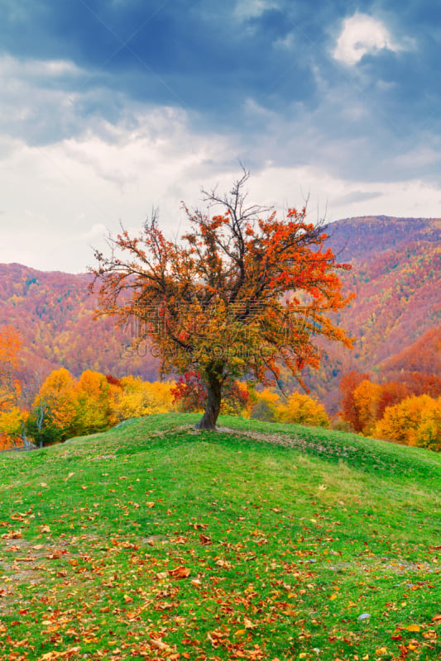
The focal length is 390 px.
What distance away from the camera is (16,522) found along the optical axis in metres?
10.6

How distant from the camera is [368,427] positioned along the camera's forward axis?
73.6m

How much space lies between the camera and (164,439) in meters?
20.8

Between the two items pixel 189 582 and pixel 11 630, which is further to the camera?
pixel 189 582

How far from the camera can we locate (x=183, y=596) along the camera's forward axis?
7.34m

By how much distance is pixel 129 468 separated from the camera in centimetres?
1598

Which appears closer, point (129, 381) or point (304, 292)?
point (304, 292)

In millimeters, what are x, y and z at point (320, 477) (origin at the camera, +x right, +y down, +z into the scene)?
(4379, 6424, 16875)

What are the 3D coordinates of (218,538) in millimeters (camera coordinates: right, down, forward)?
(-66, 5558, 10305)

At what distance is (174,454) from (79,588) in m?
10.1

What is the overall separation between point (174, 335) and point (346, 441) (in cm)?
1376

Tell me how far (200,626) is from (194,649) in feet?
1.87

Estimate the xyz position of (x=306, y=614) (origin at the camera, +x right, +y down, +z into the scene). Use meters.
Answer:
(1.55, 5.11, 6.93)

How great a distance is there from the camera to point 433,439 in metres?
54.6

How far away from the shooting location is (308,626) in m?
6.52

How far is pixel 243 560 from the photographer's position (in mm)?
9203

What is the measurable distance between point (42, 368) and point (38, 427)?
34.0 feet

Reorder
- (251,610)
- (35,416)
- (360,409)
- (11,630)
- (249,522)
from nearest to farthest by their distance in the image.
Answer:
(11,630), (251,610), (249,522), (35,416), (360,409)

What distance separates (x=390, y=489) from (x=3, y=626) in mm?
15770

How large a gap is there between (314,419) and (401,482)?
189 feet

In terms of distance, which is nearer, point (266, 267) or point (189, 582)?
point (189, 582)

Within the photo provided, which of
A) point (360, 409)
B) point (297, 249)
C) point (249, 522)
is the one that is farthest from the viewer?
point (360, 409)

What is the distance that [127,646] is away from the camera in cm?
574
